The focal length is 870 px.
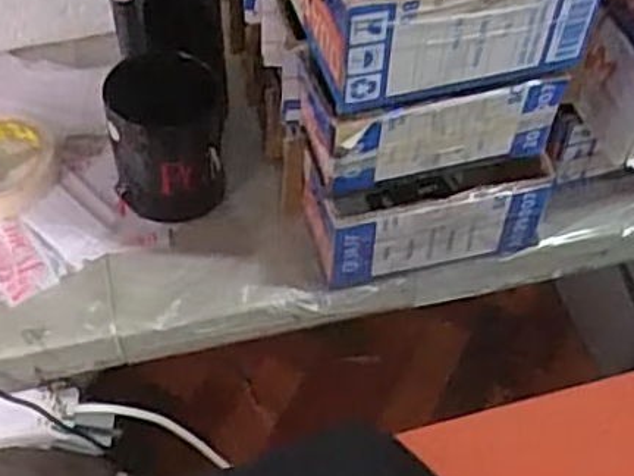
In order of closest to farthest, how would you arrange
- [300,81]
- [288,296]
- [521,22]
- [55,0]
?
[521,22] → [300,81] → [288,296] → [55,0]

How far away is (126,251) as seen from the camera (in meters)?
0.644

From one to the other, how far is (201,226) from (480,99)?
24.1 cm

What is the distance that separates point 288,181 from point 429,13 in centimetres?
21.8

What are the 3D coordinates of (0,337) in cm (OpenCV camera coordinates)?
(-21.7, 6.8, 59.5)

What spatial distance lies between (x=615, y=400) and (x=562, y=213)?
0.901ft

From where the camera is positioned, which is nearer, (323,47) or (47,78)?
(323,47)

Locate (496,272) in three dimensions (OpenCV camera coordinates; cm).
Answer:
(13.4, 2.6, 64.9)

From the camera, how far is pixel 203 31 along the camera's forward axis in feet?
2.421

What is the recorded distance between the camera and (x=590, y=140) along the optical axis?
0.646 m

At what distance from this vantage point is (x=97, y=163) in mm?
697

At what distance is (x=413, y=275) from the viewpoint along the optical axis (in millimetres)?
629

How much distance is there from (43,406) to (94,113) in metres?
0.240

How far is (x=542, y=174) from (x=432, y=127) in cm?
10.3

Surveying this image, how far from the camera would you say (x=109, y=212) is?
66.2 cm

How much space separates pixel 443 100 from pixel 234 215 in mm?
212

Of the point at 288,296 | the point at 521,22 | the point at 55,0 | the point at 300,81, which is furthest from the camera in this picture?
the point at 55,0

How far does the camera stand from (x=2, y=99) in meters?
0.757

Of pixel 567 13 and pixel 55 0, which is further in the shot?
pixel 55 0

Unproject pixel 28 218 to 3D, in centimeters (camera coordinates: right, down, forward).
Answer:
(-21.7, -1.5, 65.9)

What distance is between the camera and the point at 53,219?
2.159 feet

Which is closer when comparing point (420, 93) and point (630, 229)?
point (420, 93)

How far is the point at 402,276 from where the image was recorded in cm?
62.7
